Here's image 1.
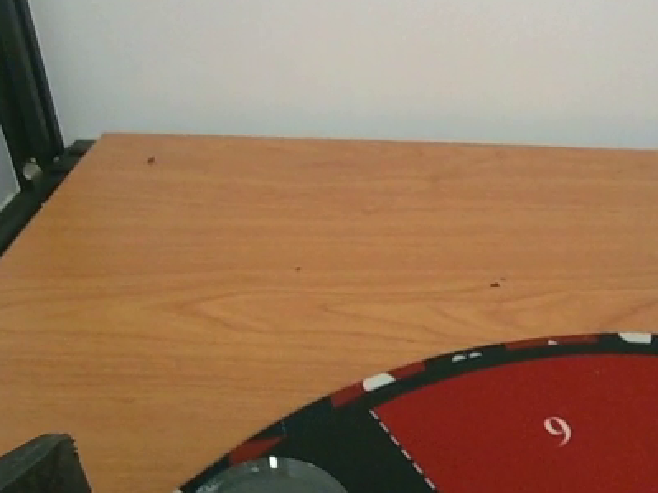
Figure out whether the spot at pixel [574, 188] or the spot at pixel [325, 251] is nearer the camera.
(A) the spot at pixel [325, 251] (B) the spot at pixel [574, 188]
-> (A)
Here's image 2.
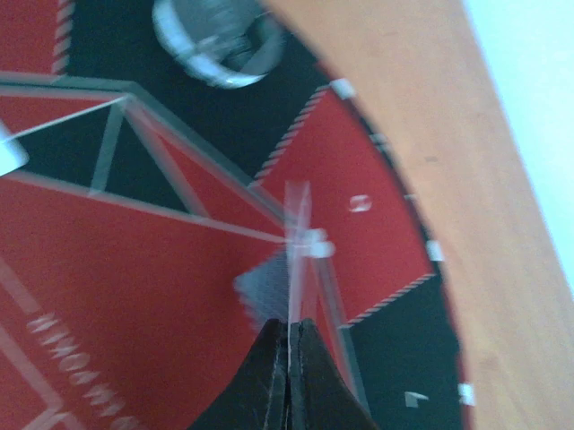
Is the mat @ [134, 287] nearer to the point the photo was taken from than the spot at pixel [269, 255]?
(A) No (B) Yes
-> (B)
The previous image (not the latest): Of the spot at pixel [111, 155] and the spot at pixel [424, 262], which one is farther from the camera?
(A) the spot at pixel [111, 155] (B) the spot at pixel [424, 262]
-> (A)
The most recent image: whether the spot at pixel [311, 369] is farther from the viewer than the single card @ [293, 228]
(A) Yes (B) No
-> (B)
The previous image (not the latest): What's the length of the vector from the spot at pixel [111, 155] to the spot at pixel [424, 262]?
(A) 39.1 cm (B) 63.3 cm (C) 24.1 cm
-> (C)
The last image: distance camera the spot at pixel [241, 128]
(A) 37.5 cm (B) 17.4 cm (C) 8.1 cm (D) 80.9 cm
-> (B)
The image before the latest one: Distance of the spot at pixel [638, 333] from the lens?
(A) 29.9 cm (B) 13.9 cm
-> (A)
